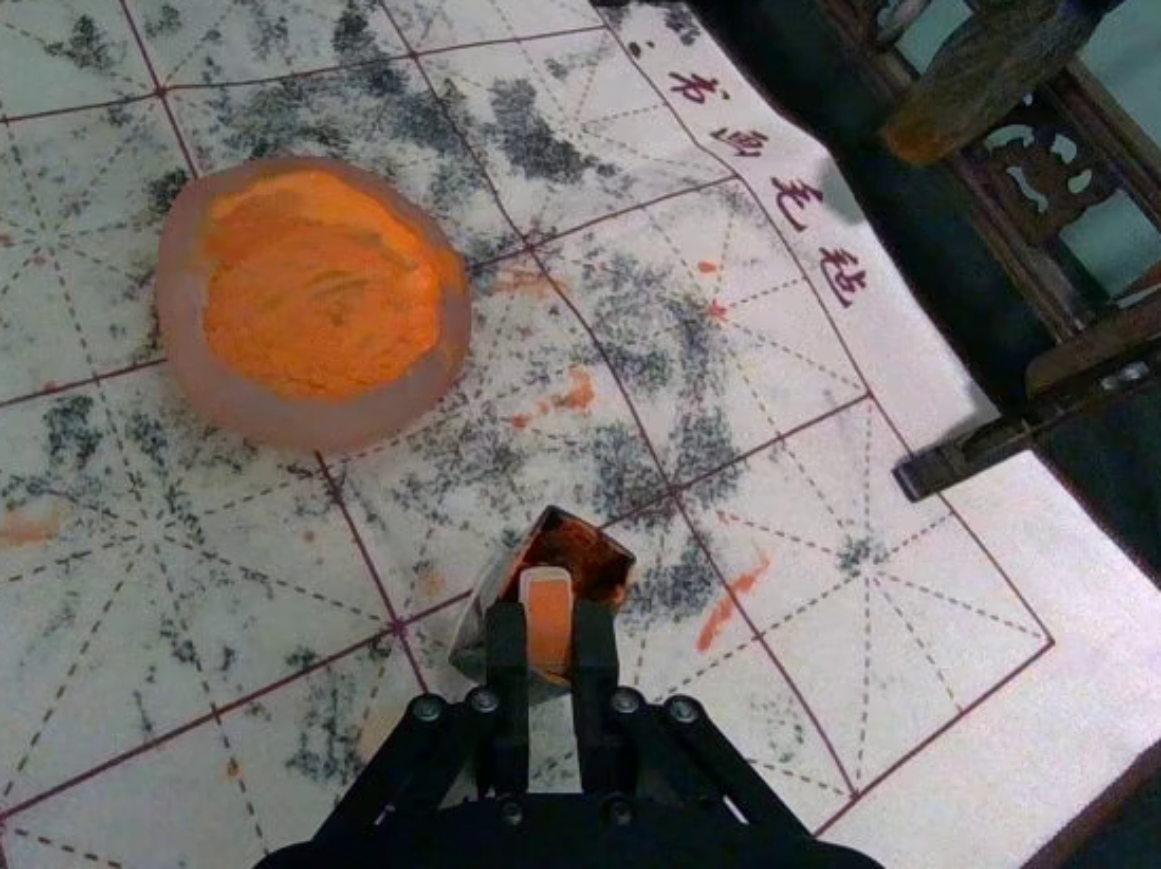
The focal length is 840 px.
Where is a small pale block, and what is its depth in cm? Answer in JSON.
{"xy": [548, 582], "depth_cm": 15.8}
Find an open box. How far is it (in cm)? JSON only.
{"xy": [582, 544], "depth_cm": 19.1}
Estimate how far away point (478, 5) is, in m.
0.357
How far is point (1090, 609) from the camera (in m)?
0.284
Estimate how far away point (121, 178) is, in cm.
27.0
